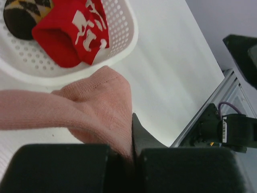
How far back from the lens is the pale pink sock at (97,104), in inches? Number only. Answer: 3.4
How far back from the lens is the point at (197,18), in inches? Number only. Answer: 22.9
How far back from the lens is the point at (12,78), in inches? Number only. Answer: 10.3
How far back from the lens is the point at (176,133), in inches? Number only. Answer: 16.8
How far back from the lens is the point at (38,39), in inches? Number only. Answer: 10.2
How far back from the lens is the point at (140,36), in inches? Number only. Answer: 16.1
